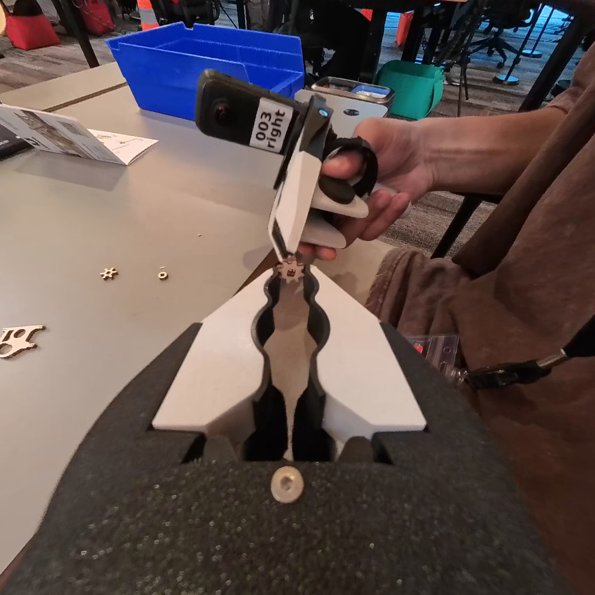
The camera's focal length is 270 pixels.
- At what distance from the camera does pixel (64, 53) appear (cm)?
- 298.2 centimeters
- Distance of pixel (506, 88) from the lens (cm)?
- 268.3 centimeters
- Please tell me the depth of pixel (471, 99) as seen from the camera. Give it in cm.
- 247.6 centimeters
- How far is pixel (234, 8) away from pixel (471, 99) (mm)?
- 3892 millimeters
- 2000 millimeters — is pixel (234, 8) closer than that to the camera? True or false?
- false
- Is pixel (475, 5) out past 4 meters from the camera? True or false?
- false
